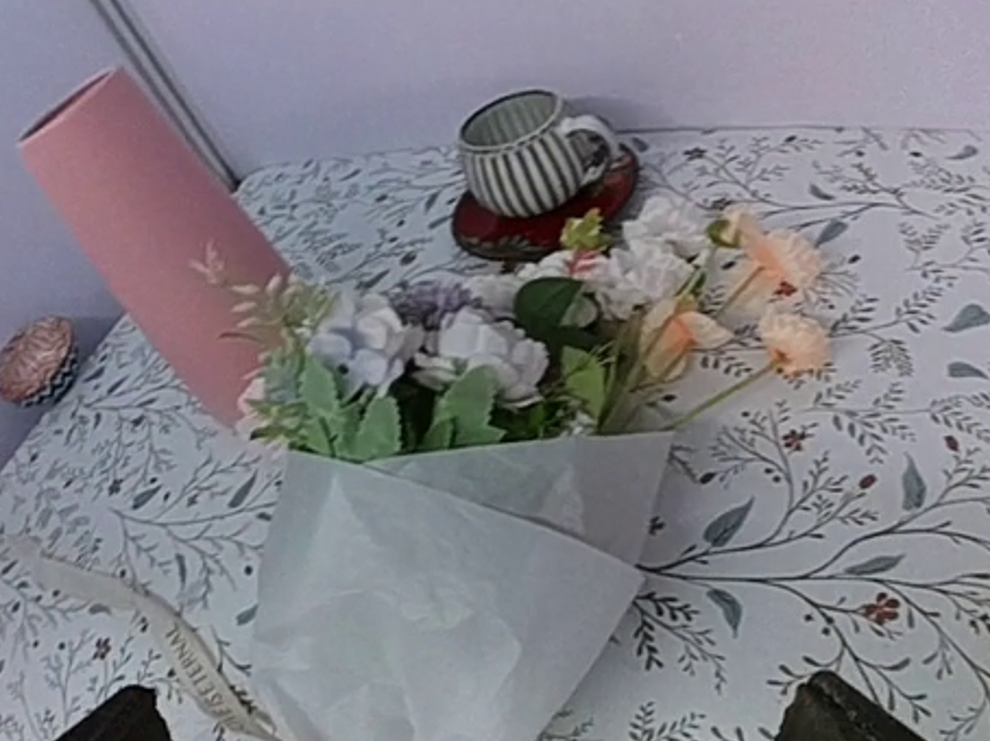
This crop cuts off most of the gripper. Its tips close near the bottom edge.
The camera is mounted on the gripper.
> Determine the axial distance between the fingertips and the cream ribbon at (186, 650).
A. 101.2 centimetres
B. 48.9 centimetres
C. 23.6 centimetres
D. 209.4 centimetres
C. 23.6 centimetres
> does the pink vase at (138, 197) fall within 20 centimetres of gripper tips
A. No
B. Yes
A. No
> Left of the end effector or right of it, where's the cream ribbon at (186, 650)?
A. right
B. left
B. left
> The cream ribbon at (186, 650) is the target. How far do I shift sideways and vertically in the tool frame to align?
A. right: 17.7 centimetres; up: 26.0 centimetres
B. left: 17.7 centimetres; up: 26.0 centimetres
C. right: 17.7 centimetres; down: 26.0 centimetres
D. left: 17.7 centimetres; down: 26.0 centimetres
D. left: 17.7 centimetres; down: 26.0 centimetres
